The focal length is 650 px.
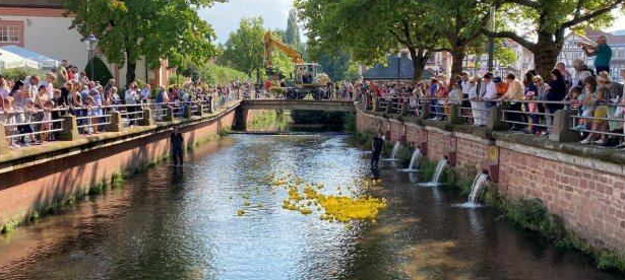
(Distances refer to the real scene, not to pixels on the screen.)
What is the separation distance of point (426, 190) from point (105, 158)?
9880 millimetres

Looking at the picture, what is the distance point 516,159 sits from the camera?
52.7 feet

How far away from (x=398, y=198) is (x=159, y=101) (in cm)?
1452

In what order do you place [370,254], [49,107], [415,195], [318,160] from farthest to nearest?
[318,160] → [415,195] → [49,107] → [370,254]

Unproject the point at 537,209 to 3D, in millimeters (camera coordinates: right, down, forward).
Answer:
(4968, 1540, 14544)

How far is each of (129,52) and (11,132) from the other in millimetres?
22605

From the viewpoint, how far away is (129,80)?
38.2 m

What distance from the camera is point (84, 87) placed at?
65.0 feet

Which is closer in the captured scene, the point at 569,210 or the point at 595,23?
the point at 569,210

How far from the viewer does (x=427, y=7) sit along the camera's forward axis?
23.8 m

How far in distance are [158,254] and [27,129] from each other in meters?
5.51

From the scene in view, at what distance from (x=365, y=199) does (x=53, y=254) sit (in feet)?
28.3

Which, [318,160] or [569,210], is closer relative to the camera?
[569,210]

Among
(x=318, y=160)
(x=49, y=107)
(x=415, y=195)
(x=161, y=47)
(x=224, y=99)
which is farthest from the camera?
(x=224, y=99)

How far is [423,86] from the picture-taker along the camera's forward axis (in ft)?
103

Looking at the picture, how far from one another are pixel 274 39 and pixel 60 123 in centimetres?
4912

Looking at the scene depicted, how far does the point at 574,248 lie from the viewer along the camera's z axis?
503 inches

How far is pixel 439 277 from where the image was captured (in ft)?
36.5

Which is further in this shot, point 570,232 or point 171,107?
point 171,107

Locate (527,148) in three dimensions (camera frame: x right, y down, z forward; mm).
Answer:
(4961, 199, 15138)

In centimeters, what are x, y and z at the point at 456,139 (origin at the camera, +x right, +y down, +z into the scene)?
(459, -2, 2090)

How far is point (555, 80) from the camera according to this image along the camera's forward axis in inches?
592

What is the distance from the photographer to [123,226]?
14867 millimetres
